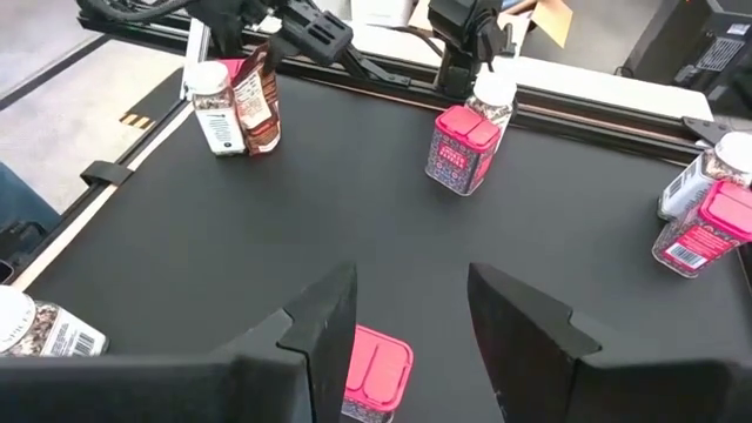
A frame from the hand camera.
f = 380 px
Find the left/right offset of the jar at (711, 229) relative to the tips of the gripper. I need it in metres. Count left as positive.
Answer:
-0.309
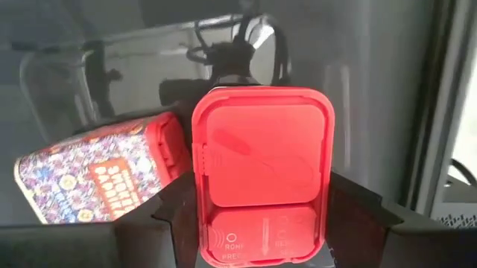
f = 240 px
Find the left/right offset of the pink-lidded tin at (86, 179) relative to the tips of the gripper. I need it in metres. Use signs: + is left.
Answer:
0.091
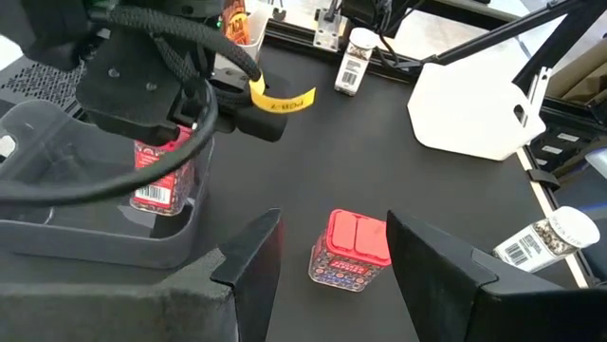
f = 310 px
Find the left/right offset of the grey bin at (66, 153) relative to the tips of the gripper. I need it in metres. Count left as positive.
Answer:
0.291
